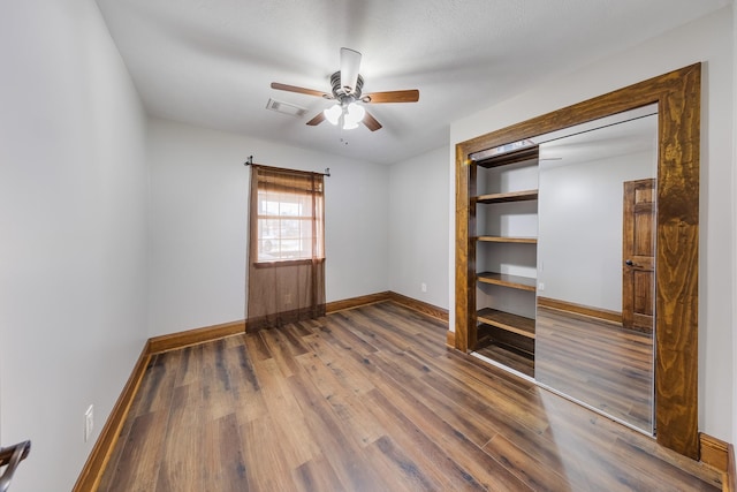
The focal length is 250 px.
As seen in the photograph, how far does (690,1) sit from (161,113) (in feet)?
13.4

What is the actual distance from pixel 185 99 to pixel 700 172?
381cm

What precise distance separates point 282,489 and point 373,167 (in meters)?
4.14

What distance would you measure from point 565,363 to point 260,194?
12.3 feet

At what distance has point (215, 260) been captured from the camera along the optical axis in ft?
10.2

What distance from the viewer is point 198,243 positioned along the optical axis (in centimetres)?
301

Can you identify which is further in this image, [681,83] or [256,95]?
[256,95]

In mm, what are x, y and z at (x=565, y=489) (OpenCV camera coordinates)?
(1012, 1244, 1306)

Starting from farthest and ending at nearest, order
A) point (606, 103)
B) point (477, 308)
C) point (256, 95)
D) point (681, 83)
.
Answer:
point (477, 308) > point (256, 95) > point (606, 103) > point (681, 83)

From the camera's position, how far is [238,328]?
325 cm

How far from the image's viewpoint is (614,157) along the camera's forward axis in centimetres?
188

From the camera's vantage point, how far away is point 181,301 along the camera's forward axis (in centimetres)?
290

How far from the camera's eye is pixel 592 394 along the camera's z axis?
1967 mm

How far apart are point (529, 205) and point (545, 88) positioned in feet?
3.32

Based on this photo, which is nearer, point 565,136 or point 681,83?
point 681,83

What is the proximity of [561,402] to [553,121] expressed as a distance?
2.20m

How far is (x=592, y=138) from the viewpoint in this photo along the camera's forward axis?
6.33ft

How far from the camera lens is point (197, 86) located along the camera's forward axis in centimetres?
215

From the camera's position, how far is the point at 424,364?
250 centimetres

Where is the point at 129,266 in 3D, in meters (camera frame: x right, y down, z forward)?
(-1.92, 0.17, 2.05)

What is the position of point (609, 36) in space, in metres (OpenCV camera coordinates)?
(1.51, -1.31, 1.59)

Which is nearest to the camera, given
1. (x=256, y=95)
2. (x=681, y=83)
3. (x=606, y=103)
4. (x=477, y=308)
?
(x=681, y=83)

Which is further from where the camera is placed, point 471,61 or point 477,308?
point 477,308
